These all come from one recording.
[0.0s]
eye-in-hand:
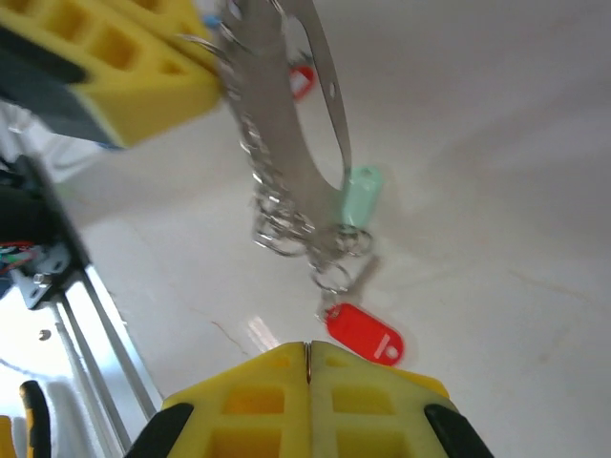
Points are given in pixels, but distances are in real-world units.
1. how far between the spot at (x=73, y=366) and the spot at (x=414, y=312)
28.1 cm.
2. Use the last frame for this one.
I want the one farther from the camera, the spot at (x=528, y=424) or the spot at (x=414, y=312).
The spot at (x=414, y=312).
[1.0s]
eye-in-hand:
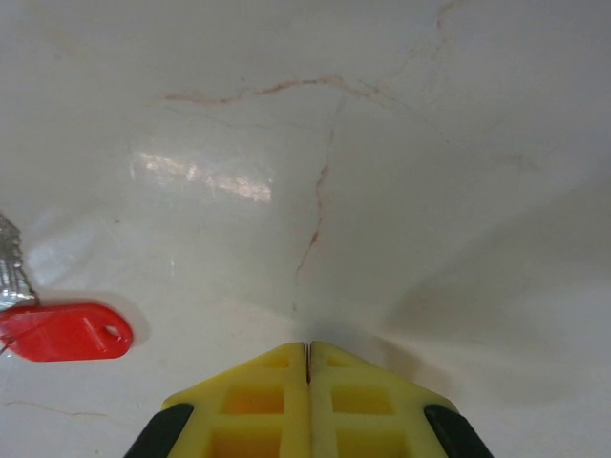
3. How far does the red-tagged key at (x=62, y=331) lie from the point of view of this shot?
11.9 cm.
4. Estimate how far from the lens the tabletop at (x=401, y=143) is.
7.4 cm.
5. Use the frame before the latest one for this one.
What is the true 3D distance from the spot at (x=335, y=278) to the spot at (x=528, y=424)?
12.1 cm.
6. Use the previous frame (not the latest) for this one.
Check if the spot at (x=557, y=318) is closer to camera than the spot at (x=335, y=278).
Yes.
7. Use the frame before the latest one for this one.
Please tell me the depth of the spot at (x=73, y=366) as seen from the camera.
31.0 cm.
